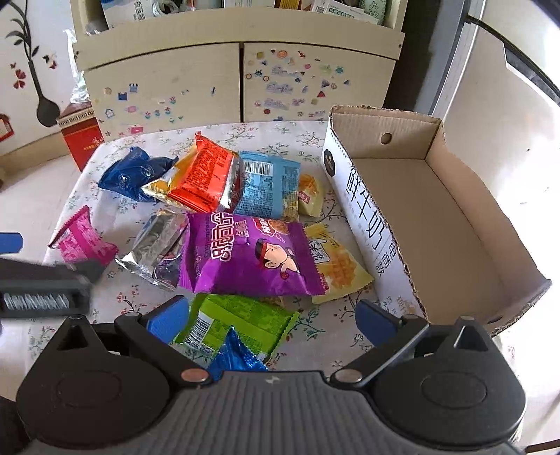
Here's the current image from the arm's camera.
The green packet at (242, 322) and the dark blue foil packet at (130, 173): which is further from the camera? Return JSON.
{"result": "dark blue foil packet"}
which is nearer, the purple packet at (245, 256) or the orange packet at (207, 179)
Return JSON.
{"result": "purple packet"}
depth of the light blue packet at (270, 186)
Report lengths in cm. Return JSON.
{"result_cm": 26.1}
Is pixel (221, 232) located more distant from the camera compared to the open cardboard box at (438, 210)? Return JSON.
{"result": false}
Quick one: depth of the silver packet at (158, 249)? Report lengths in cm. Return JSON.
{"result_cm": 22.0}
